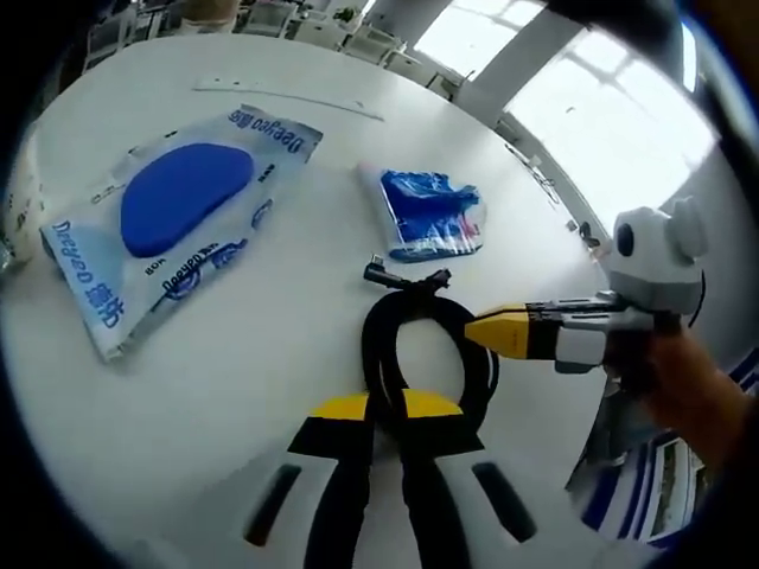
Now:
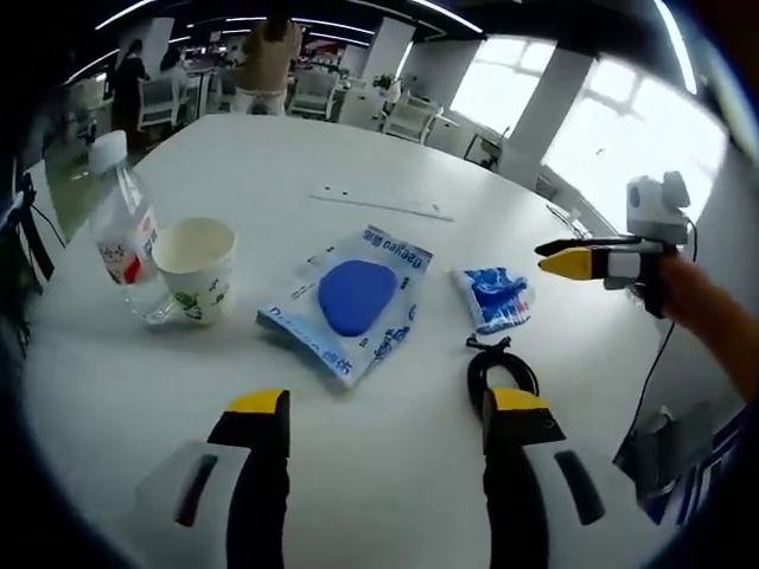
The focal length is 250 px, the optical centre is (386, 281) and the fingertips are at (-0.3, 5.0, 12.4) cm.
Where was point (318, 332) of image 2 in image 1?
[103, 253]
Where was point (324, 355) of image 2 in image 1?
[91, 291]
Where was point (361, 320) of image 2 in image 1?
[167, 229]
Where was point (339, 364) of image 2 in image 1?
[109, 307]
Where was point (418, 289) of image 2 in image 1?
[291, 183]
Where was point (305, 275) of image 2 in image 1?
[123, 172]
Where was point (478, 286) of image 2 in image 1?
[395, 180]
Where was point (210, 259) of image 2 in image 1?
out of view
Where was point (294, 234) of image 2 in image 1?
[146, 128]
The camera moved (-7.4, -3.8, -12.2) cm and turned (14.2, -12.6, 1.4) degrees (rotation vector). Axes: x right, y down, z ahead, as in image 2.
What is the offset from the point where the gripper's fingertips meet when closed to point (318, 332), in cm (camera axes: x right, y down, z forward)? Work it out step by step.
Same point in image 1: (103, 253)
Lens distortion: too large to triangulate
Depth ≈ 22.3 cm
Right of the camera ≈ -6.3 cm
Down from the camera ≈ 4.7 cm
From the fingertips = (right, down, depth) − fingertips = (-6.3, 4.7, 22.3) − (-0.3, 5.0, 12.4) = (-6.0, -0.3, 9.9) cm
Between the fingers? no
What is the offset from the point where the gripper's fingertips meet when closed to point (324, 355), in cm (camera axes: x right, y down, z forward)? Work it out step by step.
Same point in image 1: (91, 291)
Lens distortion: too large to triangulate
Depth ≈ 20.4 cm
Right of the camera ≈ -5.3 cm
Down from the camera ≈ 6.3 cm
From the fingertips = (right, down, depth) − fingertips = (-5.3, 6.3, 20.4) − (-0.3, 5.0, 12.4) = (-5.0, 1.3, 8.0) cm
Between the fingers? no
